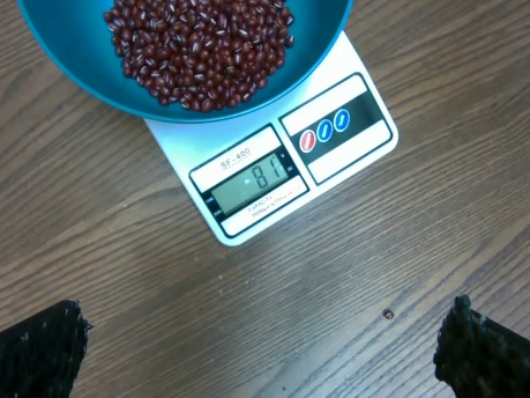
Depth-wise, along the approach, the scale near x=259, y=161 lies in front of the fingers by 0.17 m.
The axial distance from the jaws to the blue bowl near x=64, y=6 is 0.16 m.
The in-plane displacement between the gripper axis and the blue bowl amounts to 0.11 m left and 0.07 m up.
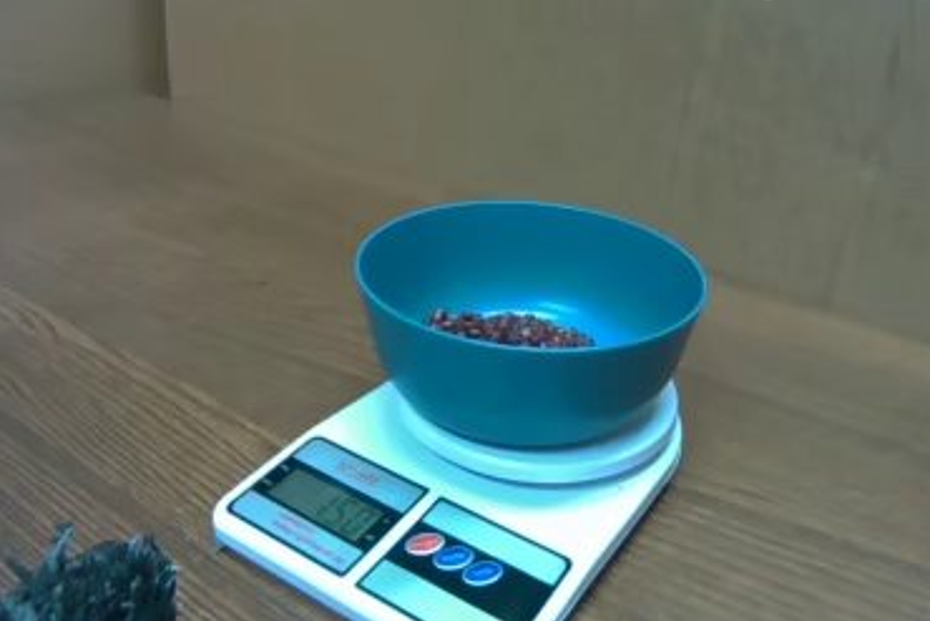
Depth-wise, along the approach, the blue bowl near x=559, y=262 lies in front of the fingers by 0.36 m.
The axial distance from the jaws to the white scale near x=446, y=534 is 0.19 m.
